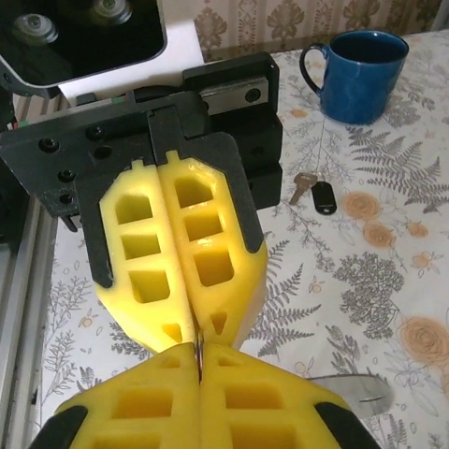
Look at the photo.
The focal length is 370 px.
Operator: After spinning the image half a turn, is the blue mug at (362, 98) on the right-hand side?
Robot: No
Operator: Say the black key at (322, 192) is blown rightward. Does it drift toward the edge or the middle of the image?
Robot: The edge
